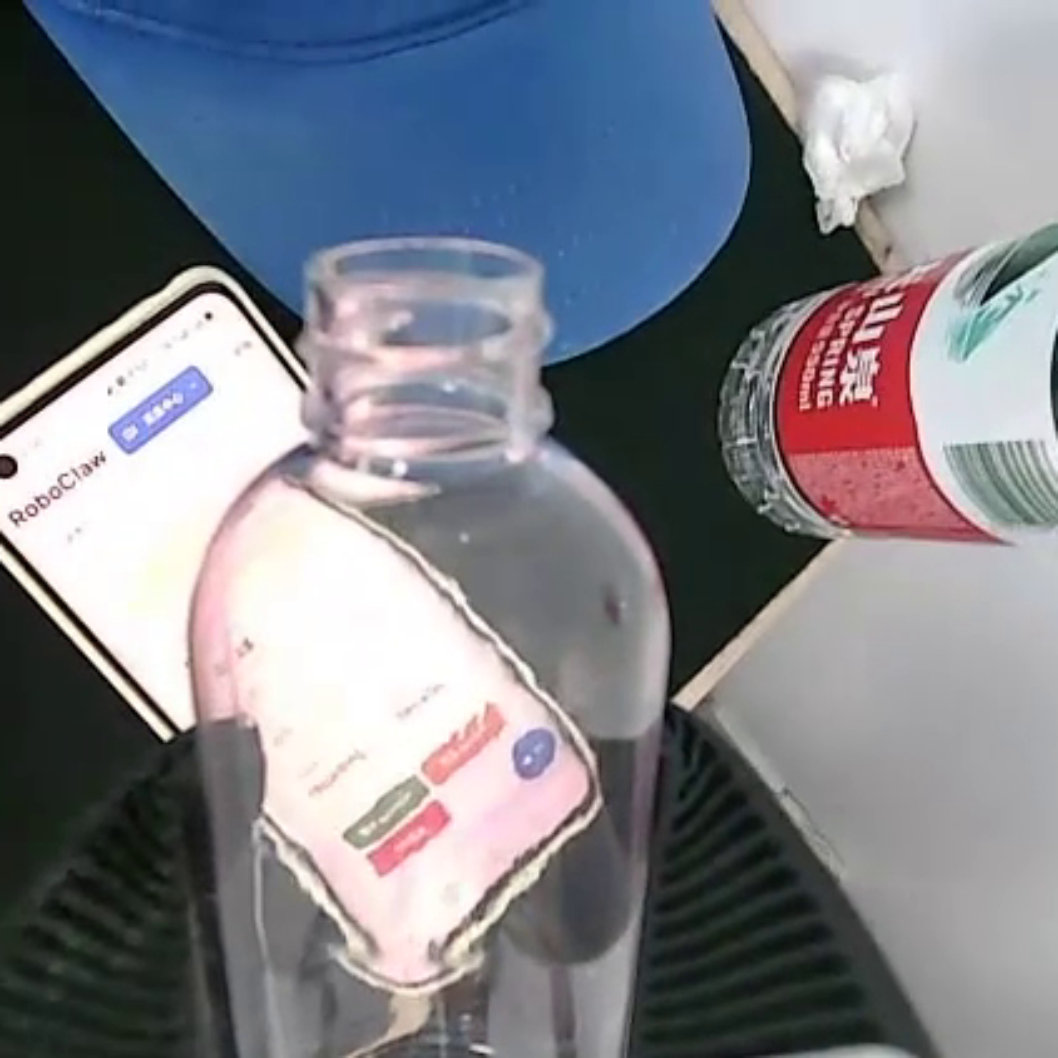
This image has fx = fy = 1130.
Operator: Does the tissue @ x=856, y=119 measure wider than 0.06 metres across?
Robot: No
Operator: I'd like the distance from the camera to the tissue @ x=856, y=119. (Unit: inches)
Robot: Its depth is about 11.3 inches.
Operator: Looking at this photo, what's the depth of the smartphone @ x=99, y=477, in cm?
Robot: Around 24.5 centimetres.
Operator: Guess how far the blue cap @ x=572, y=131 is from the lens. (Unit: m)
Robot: Depth: 0.254 metres.
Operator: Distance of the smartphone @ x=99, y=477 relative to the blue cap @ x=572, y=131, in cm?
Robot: 12.9 centimetres or so.
